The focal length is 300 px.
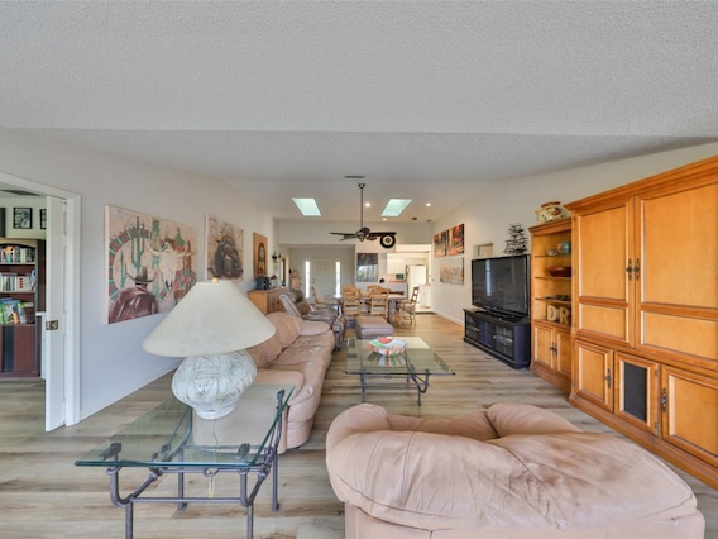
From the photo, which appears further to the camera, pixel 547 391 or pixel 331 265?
pixel 331 265

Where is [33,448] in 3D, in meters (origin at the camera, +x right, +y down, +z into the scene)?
(-2.46, 1.35, 2.19)

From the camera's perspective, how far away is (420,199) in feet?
20.5

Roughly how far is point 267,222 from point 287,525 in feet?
23.2

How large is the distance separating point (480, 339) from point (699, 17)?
439cm

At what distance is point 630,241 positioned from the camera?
7.83 feet

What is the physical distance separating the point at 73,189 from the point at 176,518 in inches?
110

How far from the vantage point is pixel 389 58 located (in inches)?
63.0

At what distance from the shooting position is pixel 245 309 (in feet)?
4.76

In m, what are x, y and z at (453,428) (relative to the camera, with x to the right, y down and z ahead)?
(0.50, 0.85, 1.60)

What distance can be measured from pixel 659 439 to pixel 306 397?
8.43ft

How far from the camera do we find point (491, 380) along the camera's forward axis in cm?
365

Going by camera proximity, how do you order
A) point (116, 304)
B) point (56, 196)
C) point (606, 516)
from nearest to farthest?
1. point (606, 516)
2. point (56, 196)
3. point (116, 304)

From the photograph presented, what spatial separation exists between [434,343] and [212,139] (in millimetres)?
4687

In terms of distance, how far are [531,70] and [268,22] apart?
144cm

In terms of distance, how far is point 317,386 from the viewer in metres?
2.42

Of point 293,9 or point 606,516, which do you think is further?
point 293,9

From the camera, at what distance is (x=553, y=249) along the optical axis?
3765mm

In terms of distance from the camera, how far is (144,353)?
3.41 metres

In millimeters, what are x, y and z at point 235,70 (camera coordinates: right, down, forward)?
(-705, -1135, 1680)

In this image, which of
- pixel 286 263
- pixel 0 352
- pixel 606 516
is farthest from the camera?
pixel 286 263

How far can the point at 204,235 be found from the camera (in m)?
4.53

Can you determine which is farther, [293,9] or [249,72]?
[249,72]
